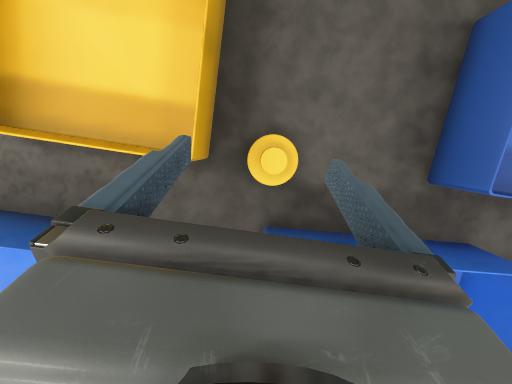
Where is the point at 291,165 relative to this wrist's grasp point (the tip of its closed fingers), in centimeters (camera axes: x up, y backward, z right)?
(2.1, -22.3, 6.5)

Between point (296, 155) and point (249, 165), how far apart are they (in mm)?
93

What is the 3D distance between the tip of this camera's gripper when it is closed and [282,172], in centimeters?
22.9

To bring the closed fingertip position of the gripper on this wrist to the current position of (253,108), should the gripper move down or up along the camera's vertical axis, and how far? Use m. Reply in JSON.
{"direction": "up", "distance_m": 0.138}

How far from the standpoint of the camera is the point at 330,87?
43.9 centimetres

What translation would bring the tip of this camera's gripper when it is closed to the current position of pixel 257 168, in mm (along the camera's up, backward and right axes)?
(15, -222, -2)

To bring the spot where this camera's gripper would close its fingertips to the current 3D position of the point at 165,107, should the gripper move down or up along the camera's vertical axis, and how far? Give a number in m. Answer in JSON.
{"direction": "up", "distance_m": 0.137}

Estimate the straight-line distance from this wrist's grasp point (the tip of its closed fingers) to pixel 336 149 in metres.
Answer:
0.31

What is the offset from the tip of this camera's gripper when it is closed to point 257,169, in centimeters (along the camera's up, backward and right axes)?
(1.3, -22.2, -0.2)

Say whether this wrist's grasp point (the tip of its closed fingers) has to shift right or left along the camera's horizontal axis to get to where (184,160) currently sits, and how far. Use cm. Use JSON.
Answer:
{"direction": "left", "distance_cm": 6.5}

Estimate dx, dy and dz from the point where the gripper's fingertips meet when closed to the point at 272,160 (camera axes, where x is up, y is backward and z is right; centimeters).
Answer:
(2.8, -20.3, 2.6)

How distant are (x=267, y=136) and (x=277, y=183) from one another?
0.305 feet

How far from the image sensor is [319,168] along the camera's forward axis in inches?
18.47

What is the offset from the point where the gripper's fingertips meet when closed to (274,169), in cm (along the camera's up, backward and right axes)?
(1.2, -20.6, 3.0)

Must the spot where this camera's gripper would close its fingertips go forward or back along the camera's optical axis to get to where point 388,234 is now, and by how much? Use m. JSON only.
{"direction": "back", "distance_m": 0.094}

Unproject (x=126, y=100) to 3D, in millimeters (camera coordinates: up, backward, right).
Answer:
(179, -431, -253)

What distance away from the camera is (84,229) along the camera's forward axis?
0.07 metres

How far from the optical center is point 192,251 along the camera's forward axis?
0.07m

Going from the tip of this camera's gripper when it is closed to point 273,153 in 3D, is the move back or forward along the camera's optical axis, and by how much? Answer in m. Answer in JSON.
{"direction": "forward", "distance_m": 0.201}
